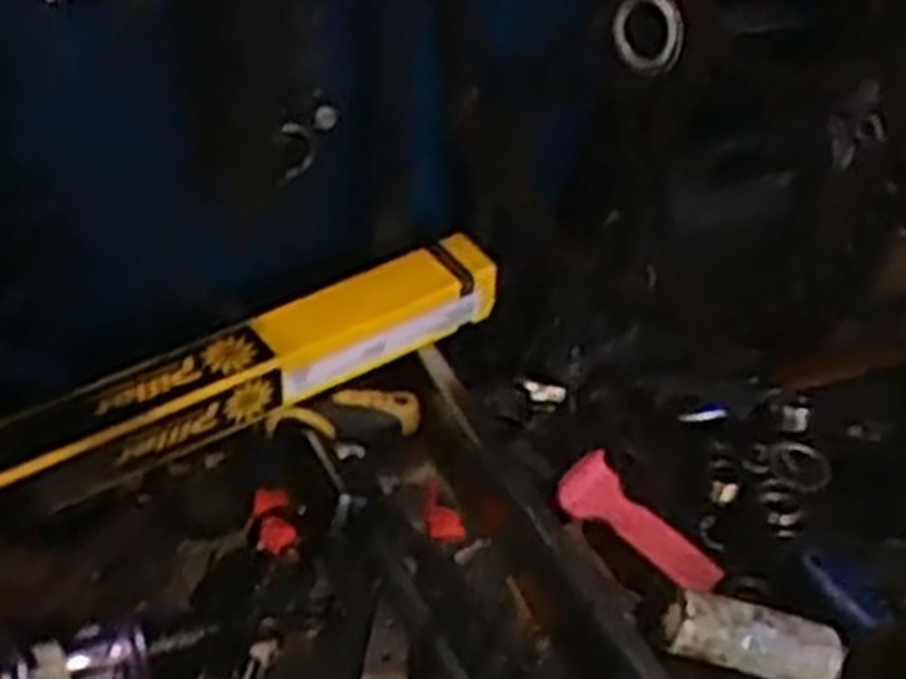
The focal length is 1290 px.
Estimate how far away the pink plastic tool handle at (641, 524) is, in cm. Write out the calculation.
Edges: (577, 460), (710, 591)
Physical size ≈ 11.9 cm
Size in pixels = √((710 - 577)² + (591 - 460)²) = 187 px
Depth = focal length · physical size / size in pixels = 1290 · 11.9 / 187 = 82.1 cm
